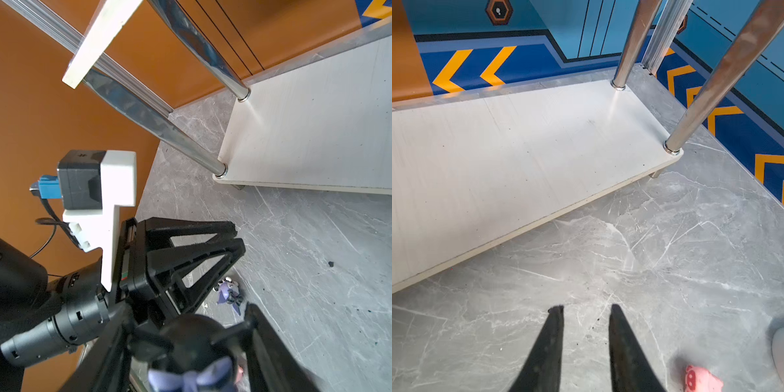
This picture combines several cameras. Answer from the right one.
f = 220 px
- the legs at column 722, row 74 vertical displacement from gripper boresight, wrist camera (m; count down as positive): -0.087
- TCP to the legs at column 722, row 74 along tool axis (m): 0.237
- the legs at column 722, row 74 lateral side relative to the gripper: right
